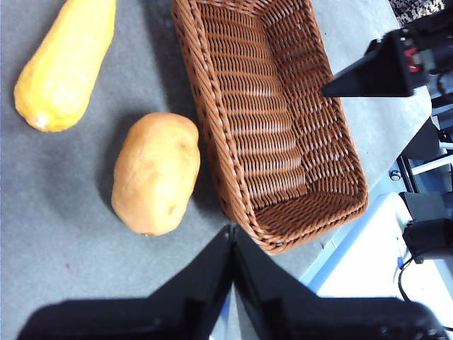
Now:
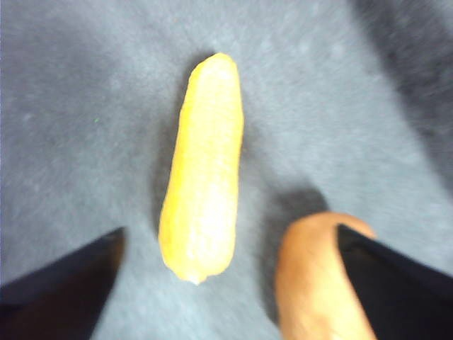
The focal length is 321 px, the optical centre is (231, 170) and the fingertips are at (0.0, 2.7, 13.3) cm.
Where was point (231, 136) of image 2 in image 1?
[102, 33]
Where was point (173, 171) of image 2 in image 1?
[45, 36]
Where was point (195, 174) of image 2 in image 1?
[66, 38]
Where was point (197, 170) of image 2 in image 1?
[69, 37]
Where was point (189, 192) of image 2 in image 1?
[58, 47]
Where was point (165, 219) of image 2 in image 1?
[30, 62]
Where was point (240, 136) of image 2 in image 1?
[108, 40]
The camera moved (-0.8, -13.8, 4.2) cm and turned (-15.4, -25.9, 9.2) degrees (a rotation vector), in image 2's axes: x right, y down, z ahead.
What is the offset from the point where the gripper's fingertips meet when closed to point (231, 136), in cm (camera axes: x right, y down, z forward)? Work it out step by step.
Same point in image 1: (102, 33)
Lens distortion: small
Without the rotation = (102, 33) rotated by (15.4, 25.9, -9.2) degrees = (218, -52)
Shift in y = -52 - 136 = -188 px
Pixels from centre = -52 - 170 = -222 px
Depth = (focal length * move down - pixels from centre * move ahead) / shift = (321 * (-13.8) - (-222) * 4.2) / (-188) = (-4429.8 - (-932.4)) / (-188) = -3497.4 / (-188) = 18.6 cm
Right of the camera = (x - centre x) * depth / focal length = (231 - 231) * 18.6 / 321 = 0.0 cm
Down from the camera = (y - centre y) * depth / focal length = (136 - 170) * 18.6 / 321 = -2.0 cm
From the fingertips = (right, down, depth) - fingertips = (0.0, -2.0, 18.6) - (0.0, 2.7, 13.3) = (0.0, -4.7, 5.3) cm
Would closing now pinch that exact spot? no
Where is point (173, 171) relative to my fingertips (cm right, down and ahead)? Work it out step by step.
Same point in image 1: (45, 36)
Lens distortion: small
Without the rotation = (45, 36) rotated by (15.4, 25.9, -9.2) degrees = (171, -27)
Shift in y = -27 - 171 = -198 px
Pixels from centre = -27 - 170 = -197 px
Depth = (focal length * move down - pixels from centre * move ahead) / shift = (321 * (-13.8) - (-197) * 4.2) / (-198) = (-4429.8 - (-827.4)) / (-198) = -3602.4 / (-198) = 18.2 cm
Right of the camera = (x - centre x) * depth / focal length = (173 - 231) * 18.2 / 321 = -3.3 cm
Down from the camera = (y - centre y) * depth / focal length = (171 - 170) * 18.2 / 321 = 0.1 cm
From the fingertips = (right, down, depth) - fingertips = (-3.3, 0.1, 18.2) - (0.0, 2.7, 13.3) = (-3.3, -2.6, 4.9) cm
Would closing now pinch that exact spot? no
